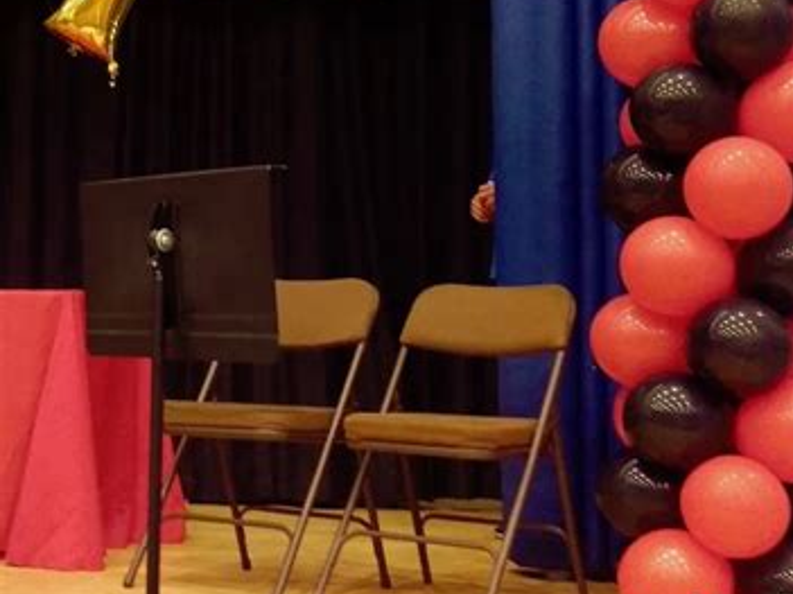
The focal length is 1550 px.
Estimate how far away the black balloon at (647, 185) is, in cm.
364.3
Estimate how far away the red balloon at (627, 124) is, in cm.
385.2
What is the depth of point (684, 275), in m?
3.50
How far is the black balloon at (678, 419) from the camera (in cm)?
348.6
